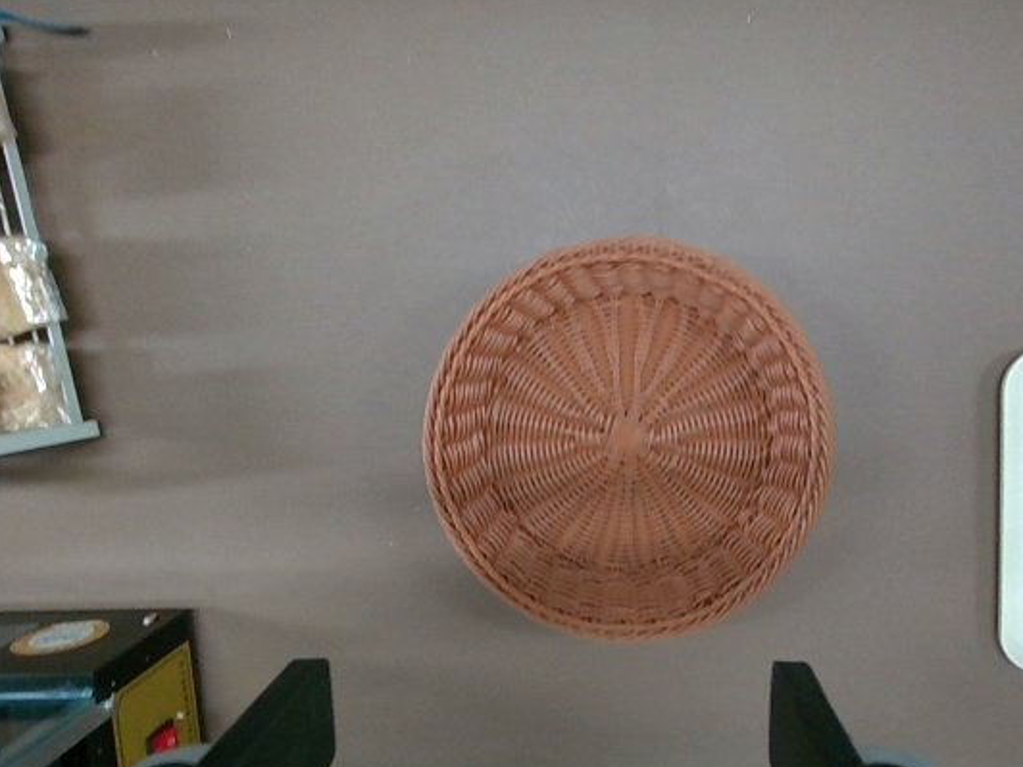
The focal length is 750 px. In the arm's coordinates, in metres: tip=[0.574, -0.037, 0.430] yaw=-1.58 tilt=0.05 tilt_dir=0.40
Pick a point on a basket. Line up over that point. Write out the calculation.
Basket: at (625, 437)
Where the gripper would land: (605, 437)
Offset right in the picture ≈ 0.015 m
Offset up in the picture ≈ 0.000 m
Picture right, in the arm's axes = (cos(yaw), sin(yaw)) = (cos(-1.58), sin(-1.58)) = (-0.009, -1.000)
Picture up, in the arm's axes = (-sin(yaw), cos(yaw)) = (1.000, -0.009)
Move = offset right * picture right + offset up * picture up = 0.015 * (-0.009, -1.000) + 0.000 * (1.000, -0.009) = (0.000, -0.015) m
Goal = tip + move = (0.574, -0.037) + (0.000, -0.015) = (0.574, -0.052) m
Distance to move = sqrt(0.000^2 + (-0.015)^2) = 0.015 m
Already lined up (within 0.02 m)? 0.015 < 0.02, so yes
